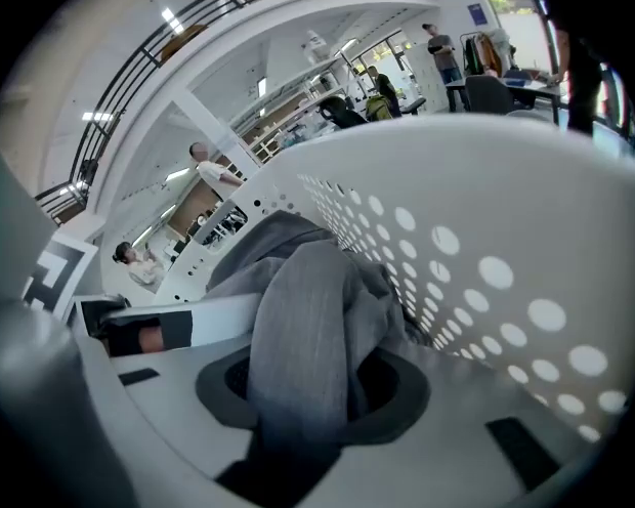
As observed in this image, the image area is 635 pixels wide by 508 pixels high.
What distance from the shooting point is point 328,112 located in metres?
1.008

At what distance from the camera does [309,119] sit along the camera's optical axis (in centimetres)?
180.4

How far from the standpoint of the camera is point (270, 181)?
0.654 ft

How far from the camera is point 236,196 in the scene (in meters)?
0.194

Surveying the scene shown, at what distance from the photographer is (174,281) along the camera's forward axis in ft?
0.620

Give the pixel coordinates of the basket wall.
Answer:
(517, 249)

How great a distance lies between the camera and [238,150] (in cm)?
173.3

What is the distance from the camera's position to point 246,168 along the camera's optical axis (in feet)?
6.256

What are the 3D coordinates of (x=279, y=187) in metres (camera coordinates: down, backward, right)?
(-0.094, -0.206, -0.054)

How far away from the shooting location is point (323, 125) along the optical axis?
191.1 cm
